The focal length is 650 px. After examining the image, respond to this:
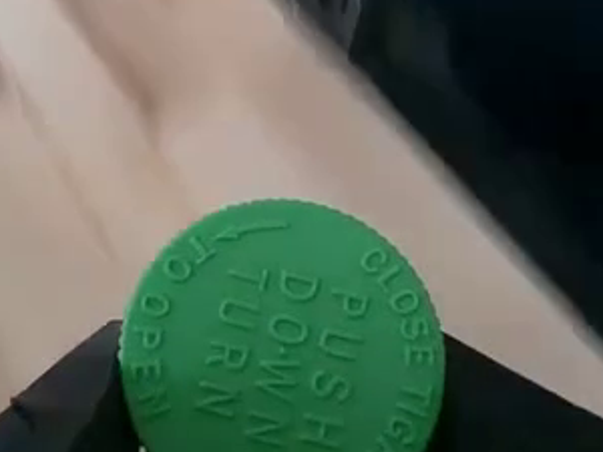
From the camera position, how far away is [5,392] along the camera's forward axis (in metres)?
0.226

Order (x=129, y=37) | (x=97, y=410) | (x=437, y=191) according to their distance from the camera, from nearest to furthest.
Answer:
(x=97, y=410)
(x=437, y=191)
(x=129, y=37)

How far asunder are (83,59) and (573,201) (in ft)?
0.738

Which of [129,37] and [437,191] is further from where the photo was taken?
[129,37]

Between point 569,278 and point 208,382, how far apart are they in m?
0.217

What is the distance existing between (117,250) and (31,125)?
0.249ft

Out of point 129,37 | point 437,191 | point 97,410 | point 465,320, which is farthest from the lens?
point 129,37

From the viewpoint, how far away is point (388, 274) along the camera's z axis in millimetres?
85

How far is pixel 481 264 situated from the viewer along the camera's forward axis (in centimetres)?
26.4

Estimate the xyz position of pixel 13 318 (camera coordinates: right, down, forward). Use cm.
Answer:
(-11.2, 3.6, 23.9)

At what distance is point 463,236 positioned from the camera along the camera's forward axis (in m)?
0.269

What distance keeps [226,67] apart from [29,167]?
100 mm

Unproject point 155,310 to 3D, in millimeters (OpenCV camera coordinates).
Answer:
(-19, 11, 81)

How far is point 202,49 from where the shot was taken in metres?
0.304

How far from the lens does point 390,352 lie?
0.270 ft

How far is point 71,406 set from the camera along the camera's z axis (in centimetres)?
7.0

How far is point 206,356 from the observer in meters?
0.080

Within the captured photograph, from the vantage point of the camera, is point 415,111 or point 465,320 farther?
point 415,111

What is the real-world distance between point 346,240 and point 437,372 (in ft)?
0.066

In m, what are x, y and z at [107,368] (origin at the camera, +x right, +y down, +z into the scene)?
(-0.025, 0.018, 0.081)

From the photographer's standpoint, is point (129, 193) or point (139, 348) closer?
point (139, 348)

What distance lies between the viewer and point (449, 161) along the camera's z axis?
0.284 m

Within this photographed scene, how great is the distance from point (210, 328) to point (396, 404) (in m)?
0.025
